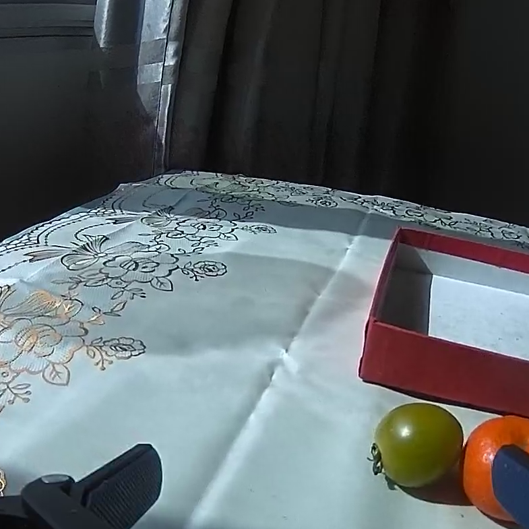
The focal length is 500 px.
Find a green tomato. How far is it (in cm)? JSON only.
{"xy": [417, 445], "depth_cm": 18.7}
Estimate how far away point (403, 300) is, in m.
0.354
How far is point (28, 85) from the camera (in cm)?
59.7
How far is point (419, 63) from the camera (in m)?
1.172
